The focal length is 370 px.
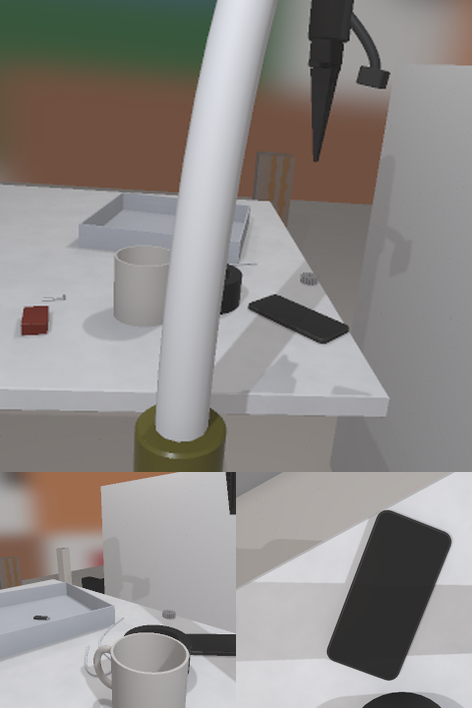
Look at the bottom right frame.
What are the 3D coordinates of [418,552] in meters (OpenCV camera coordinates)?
(0.058, -0.034, 0.334)

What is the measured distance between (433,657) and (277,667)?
150 mm

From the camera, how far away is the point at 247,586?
0.353 metres

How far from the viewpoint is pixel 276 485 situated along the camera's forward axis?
1.231 m

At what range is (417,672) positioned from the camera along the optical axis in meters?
0.358

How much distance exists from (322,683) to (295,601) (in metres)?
0.083

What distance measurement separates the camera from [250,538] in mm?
1259

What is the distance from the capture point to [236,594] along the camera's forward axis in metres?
0.355

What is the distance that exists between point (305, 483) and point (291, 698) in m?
0.977

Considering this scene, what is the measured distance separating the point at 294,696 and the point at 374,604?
4.71 inches

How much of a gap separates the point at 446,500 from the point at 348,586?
0.119m

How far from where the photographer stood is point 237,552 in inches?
49.89

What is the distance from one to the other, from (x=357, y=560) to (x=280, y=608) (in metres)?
0.085

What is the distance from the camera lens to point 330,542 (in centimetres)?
34.5

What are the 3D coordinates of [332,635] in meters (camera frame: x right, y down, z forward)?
(-0.020, 0.042, 0.349)

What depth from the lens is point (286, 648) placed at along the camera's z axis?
1.181ft

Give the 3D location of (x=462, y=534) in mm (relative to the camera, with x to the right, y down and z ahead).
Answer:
(100, -51, 338)

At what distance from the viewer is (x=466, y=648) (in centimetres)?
35.3
